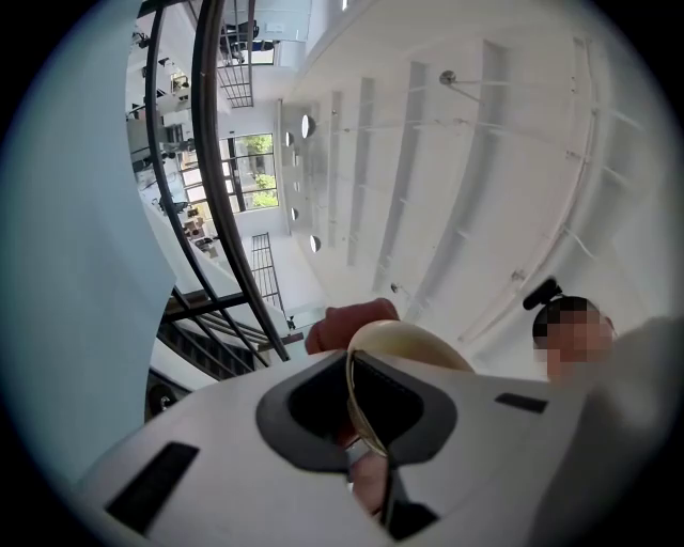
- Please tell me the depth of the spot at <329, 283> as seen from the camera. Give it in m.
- 5.32 m.
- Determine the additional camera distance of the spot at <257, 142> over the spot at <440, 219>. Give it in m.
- 2.64 m.
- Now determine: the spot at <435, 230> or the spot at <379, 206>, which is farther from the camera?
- The spot at <379, 206>.
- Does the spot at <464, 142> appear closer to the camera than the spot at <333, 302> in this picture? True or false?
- True.
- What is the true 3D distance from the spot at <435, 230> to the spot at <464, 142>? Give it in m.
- 1.48 m.
